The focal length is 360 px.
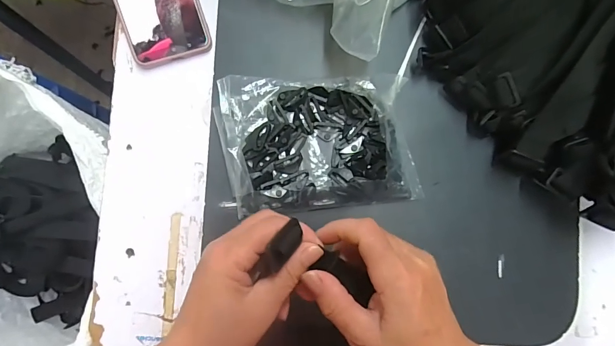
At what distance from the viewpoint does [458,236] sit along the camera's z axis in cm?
37.6

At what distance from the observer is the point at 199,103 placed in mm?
372

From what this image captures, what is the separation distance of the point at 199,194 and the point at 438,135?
254mm

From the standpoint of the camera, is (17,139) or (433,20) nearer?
(433,20)

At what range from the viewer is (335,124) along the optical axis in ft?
1.21

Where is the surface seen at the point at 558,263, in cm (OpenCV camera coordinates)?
(25.6, 9.2, 37.2)

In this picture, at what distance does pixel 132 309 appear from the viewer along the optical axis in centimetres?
35.9

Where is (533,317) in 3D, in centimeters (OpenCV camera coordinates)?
(22.9, 14.6, 36.8)

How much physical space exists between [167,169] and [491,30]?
33.2 cm

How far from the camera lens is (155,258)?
36.3 centimetres

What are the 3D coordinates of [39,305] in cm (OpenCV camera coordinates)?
(-42.4, 21.0, 57.7)

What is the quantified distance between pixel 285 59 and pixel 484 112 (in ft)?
0.68

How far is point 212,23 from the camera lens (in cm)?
37.2

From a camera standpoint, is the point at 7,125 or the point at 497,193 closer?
the point at 497,193

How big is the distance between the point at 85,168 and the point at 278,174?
0.21m

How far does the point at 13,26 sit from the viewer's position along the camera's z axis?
64.2cm

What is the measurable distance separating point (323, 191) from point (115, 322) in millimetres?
241

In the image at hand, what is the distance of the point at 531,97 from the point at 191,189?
0.33 metres

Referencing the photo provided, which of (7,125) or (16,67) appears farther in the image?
(7,125)

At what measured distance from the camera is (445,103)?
1.243 ft

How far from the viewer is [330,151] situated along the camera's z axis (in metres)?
0.37
